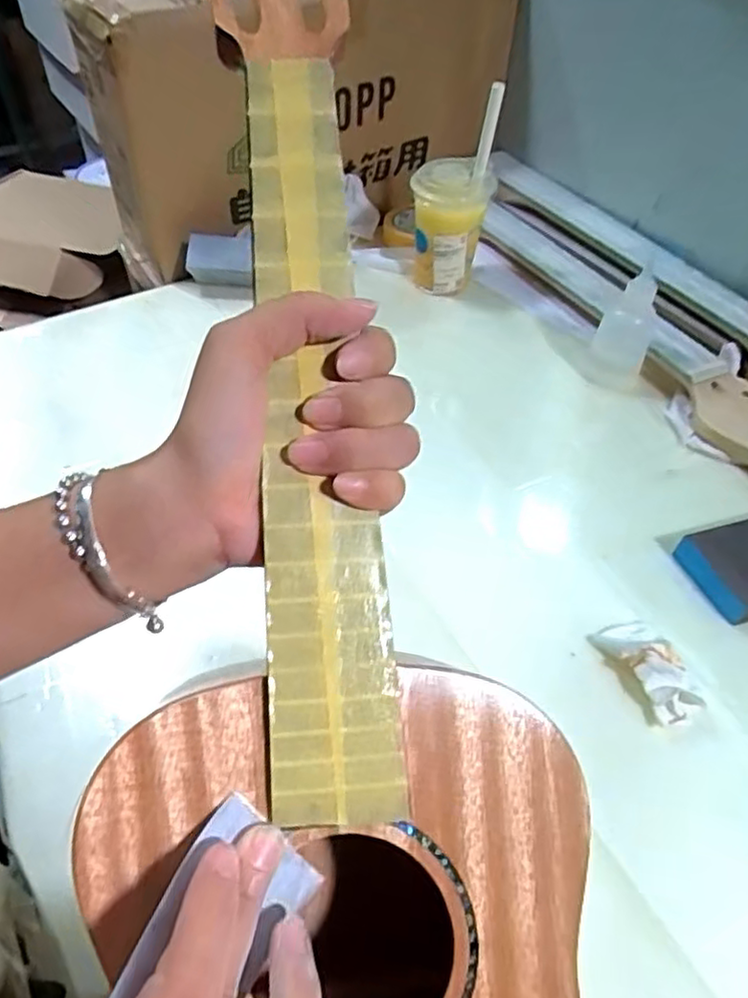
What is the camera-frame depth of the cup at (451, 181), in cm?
72.7
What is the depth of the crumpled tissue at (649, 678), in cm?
44.4
